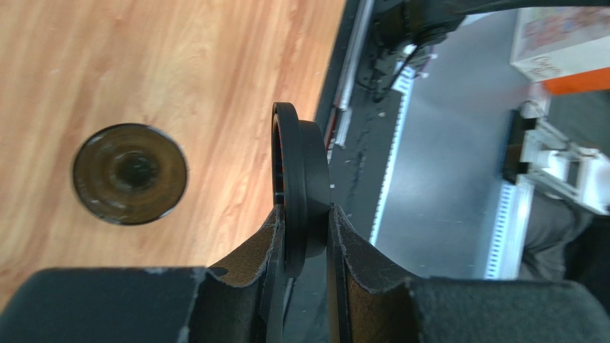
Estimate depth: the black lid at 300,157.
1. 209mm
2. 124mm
2. 124mm
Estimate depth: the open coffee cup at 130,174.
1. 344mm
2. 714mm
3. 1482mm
1. 344mm
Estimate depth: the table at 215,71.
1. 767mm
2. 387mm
2. 387mm
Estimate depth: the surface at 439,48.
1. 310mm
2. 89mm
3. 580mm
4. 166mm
3. 580mm
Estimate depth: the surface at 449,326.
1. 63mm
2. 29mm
2. 29mm
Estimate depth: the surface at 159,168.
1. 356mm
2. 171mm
1. 356mm
